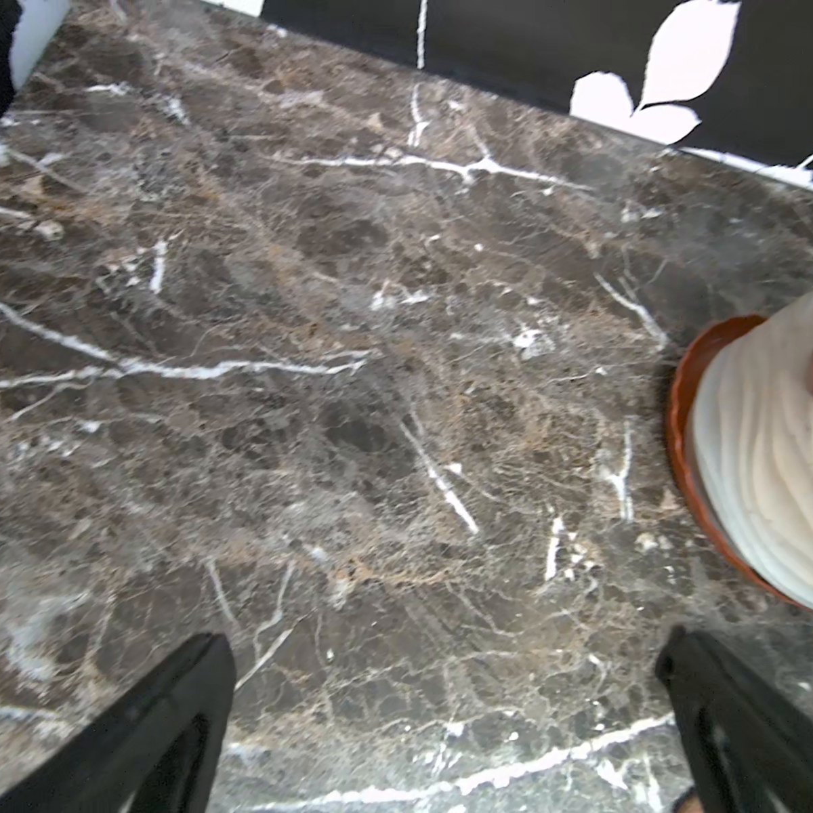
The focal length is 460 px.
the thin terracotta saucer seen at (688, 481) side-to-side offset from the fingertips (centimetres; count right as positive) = 16.9
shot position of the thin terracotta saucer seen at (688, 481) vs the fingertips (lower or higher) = higher
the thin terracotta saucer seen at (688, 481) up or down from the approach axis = down
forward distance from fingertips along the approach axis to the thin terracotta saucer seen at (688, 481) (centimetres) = 19.9
